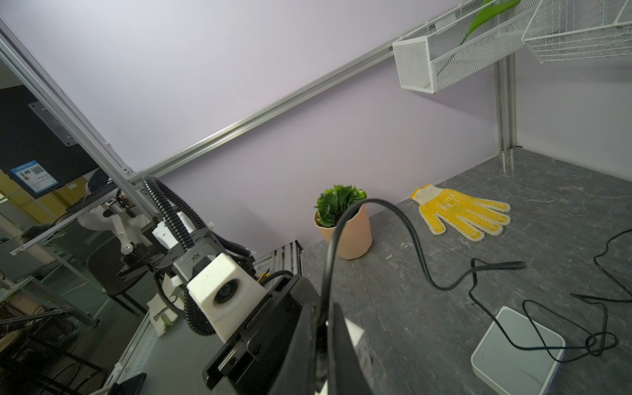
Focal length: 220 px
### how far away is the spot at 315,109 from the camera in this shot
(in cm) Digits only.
58.4

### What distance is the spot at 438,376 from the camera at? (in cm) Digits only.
32.9

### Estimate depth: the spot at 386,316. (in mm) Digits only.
427

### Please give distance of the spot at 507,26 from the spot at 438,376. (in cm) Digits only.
57.8

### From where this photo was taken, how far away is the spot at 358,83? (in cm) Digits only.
57.4

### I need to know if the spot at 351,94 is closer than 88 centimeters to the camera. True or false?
true

